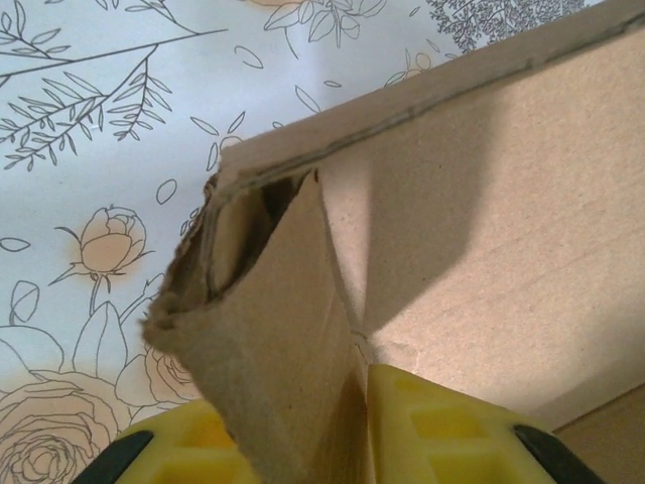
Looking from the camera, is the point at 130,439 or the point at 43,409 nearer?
the point at 130,439

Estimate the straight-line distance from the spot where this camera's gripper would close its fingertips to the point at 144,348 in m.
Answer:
0.06

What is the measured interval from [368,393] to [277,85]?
106 mm

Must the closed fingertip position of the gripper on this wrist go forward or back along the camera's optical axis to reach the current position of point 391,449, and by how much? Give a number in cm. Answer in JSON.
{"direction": "back", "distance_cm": 3.0}

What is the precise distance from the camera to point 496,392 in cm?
14.1

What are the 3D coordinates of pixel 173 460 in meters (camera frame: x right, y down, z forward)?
(-0.023, 0.033, 0.059)

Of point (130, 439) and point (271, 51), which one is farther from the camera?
point (271, 51)

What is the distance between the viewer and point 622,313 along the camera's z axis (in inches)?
5.66

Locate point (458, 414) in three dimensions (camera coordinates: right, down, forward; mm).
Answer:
(24, 31, 71)

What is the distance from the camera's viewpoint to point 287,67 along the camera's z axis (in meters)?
0.14

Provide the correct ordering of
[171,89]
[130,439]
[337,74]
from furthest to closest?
[337,74] → [171,89] → [130,439]

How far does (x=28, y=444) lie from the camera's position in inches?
3.76

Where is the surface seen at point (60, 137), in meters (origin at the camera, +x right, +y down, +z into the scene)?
(-0.072, -0.029, 0.106)

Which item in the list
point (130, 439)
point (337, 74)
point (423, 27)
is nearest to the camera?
point (130, 439)

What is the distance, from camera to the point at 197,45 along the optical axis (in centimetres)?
12.6

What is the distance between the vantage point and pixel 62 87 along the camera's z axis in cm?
10.8

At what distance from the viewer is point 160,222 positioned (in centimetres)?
11.5

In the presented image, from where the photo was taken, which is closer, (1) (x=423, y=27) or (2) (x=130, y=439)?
(2) (x=130, y=439)

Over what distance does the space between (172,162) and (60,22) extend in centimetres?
4.8

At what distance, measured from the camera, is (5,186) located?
99mm

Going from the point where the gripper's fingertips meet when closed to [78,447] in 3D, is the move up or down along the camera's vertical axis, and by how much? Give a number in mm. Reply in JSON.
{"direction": "down", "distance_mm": 18}

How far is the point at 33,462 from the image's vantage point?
0.10 meters

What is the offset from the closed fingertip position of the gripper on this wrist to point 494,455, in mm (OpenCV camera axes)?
(23, -3, -36)

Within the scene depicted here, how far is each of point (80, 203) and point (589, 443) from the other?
20.4 centimetres

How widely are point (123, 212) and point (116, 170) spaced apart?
0.040 feet

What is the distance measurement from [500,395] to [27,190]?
6.44 inches

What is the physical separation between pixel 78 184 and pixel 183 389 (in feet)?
0.21
